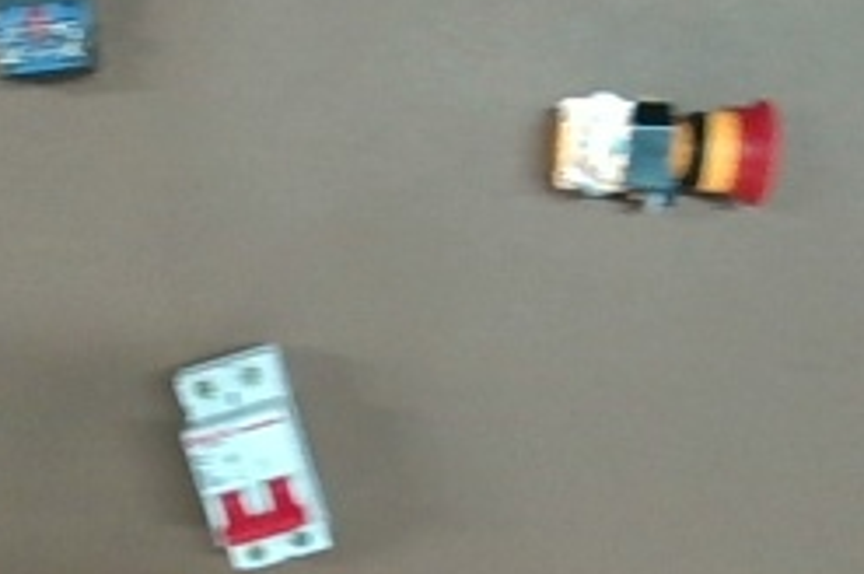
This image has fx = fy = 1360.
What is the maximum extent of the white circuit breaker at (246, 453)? about 7.8 cm
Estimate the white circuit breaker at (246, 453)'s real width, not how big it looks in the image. about 4.2 cm
